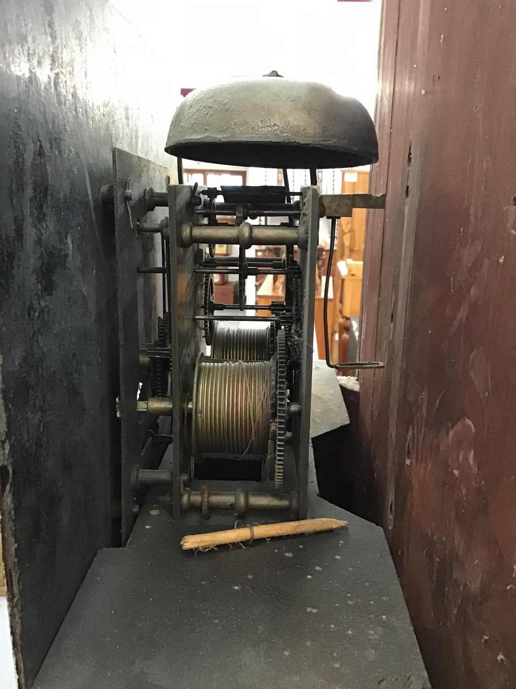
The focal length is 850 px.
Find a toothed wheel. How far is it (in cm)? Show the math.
Location: (280, 408)
Opposite edges: (279, 489), (282, 328)
Size in the image = sqrt((282 - 279)^2 + (489 - 328)^2) = 161 px
Physical size ≈ 8.6 cm
Distance = focal length * physical size / size in the image = 850 * 8.6 / 161 = 45.4 cm
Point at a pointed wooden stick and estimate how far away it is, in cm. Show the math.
Location: (259, 533)
Opposite edges: (181, 542), (346, 522)
Size in the image = sqrt((346 - 181)^2 + (542 - 522)^2) = 166 px
Physical size ≈ 8.7 cm
Distance = focal length * physical size / size in the image = 850 * 8.7 / 166 = 44.5 cm
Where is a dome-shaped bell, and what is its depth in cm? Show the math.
Location: (272, 126)
Opposite edges: (171, 122), (374, 130)
Size in the image = sqrt((374 - 171)^2 + (130 - 122)^2) = 203 px
Physical size ≈ 9.8 cm
Distance = focal length * physical size / size in the image = 850 * 9.8 / 203 = 41.0 cm
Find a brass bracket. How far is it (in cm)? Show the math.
Location: (347, 203)
Opposite edges: (319, 206), (385, 199)
Size in the image = sqrt((385 - 319)^2 + (206 - 199)^2) = 66 px
Physical size ≈ 3.4 cm
Distance = focal length * physical size / size in the image = 850 * 3.4 / 66 = 43.8 cm
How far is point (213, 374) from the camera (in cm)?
47.5
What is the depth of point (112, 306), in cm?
44.6
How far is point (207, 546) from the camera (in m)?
0.433
